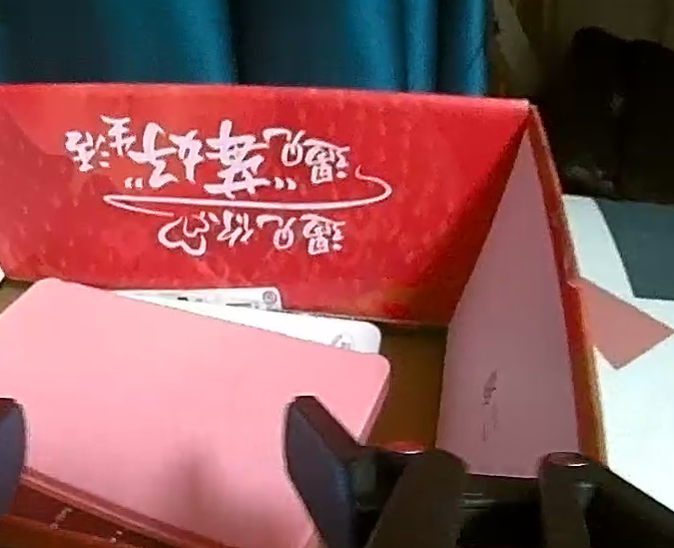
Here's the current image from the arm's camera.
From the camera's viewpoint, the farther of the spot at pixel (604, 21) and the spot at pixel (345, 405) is the spot at pixel (604, 21).
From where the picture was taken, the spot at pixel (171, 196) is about 338 mm away.
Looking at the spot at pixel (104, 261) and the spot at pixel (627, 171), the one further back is the spot at pixel (627, 171).
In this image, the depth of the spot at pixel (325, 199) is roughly 328 mm.
